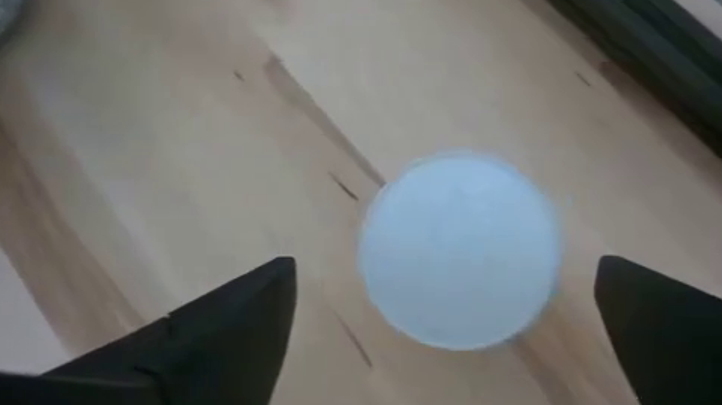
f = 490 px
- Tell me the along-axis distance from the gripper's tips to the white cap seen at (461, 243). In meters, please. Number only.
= 0.006
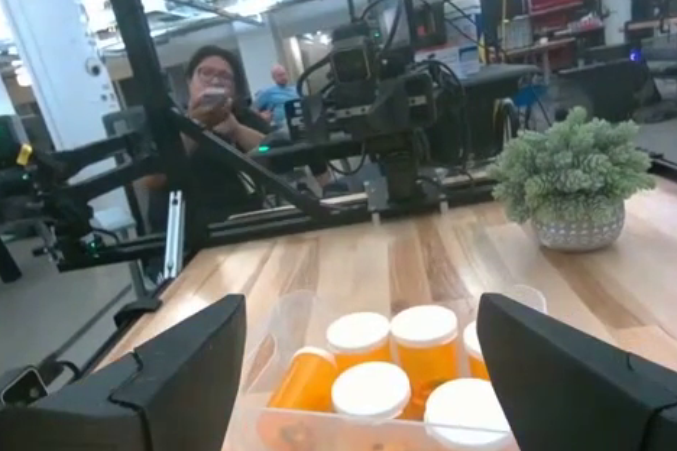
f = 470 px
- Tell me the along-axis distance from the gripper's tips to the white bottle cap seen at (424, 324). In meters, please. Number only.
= 0.182
